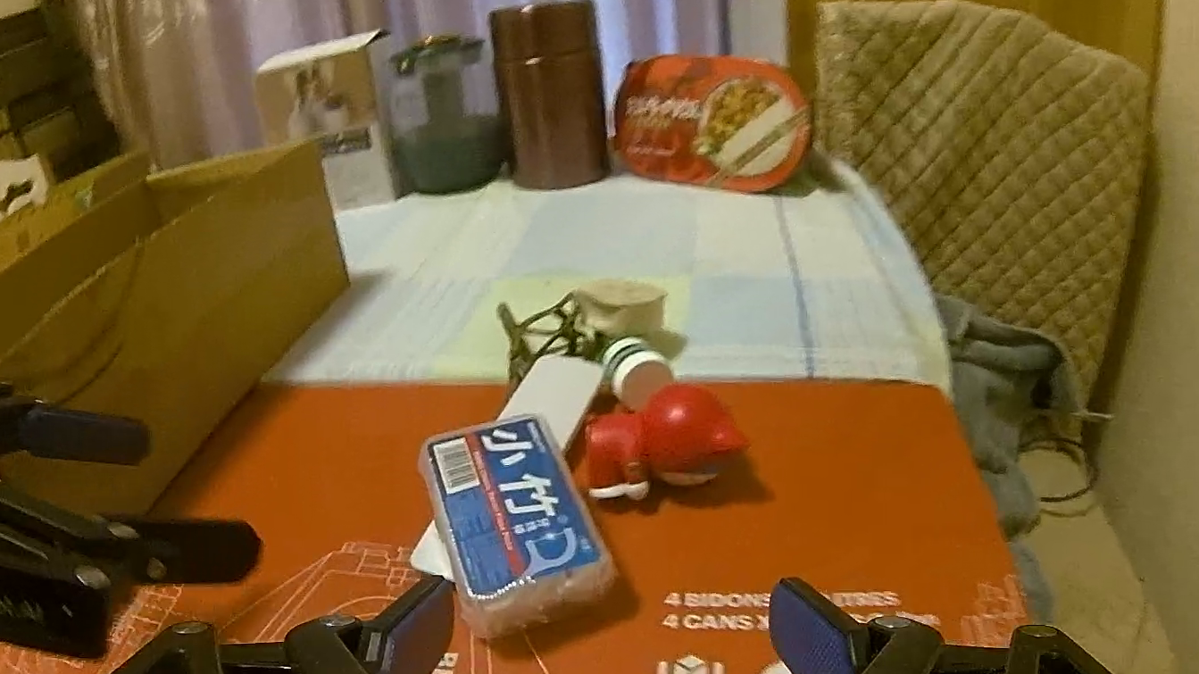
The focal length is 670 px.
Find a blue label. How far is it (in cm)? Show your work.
Location: (520, 526)
Opposite edges: (448, 524), (572, 484)
Apparent span = √((572 - 448)² + (524 - 484)²) = 130 px
Real span ≈ 5.0 cm
Distance = focal length · real span / apparent span = 670 · 5.0 / 130 = 25.8 cm
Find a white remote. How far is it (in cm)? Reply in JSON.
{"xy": [555, 392], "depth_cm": 34.2}
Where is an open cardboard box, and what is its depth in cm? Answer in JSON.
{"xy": [167, 294], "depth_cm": 31.7}
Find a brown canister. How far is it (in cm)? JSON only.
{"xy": [551, 97], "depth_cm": 59.7}
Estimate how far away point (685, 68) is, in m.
0.58
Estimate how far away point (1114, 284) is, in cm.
64.2
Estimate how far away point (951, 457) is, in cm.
30.3
